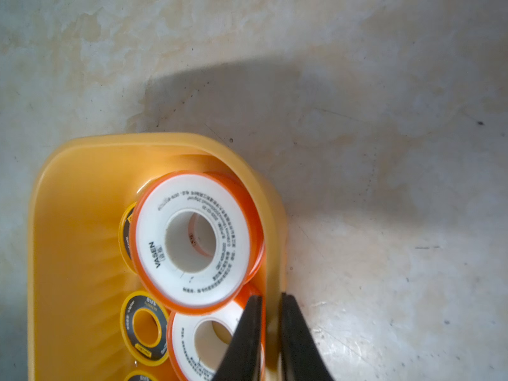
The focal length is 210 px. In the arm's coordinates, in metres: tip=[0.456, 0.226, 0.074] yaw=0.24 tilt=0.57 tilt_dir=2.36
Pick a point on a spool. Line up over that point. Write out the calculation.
Spool: at (194, 277)
Going straight down, the gripper lands at: (289, 264)
Gap right in the image ≈ -0.041 m
Gap up in the image ≈ 0.005 m (measured in the arm's xy plane; from this camera angle, the point appears below the landing spot)
Image right, in the arm's axes = (cos(yaw), sin(yaw)) = (cos(0.24), sin(0.24)) = (0.971, 0.238)
Image up, in the arm's axes = (-sin(yaw), cos(yaw)) = (-0.238, 0.971)
Move = gap right * image right + gap up * image up = -0.041 * (0.971, 0.238) + 0.005 * (-0.238, 0.971) = (-0.041, -0.005) m
Target = tip + move = (0.456, 0.226) + (-0.041, -0.005) = (0.415, 0.221) m
Length of the move = sqrt((-0.041)^2 + (-0.005)^2) = 0.041 m
Lined up already (within 0.02 m)? 0.041 >= 0.02, so no
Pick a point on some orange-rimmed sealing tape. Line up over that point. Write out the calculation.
Orange-rimmed sealing tape: at (198, 335)
Going straight down, the gripper lands at: (289, 264)
Gap right in the image ≈ -0.057 m
Gap up in the image ≈ -0.043 m
Image right, in the arm's axes = (cos(yaw), sin(yaw)) = (cos(0.24), sin(0.24)) = (0.971, 0.238)
Image up, in the arm's axes = (-sin(yaw), cos(yaw)) = (-0.238, 0.971)
Move = gap right * image right + gap up * image up = -0.057 * (0.971, 0.238) + (-0.043) * (-0.238, 0.971) = (-0.045, -0.055) m
Target = tip + move = (0.456, 0.226) + (-0.045, -0.055) = (0.411, 0.171) m
Length of the move = sqrt((-0.045)^2 + (-0.055)^2) = 0.071 m
Lined up already (within 0.02 m)? 0.071 >= 0.02, so no
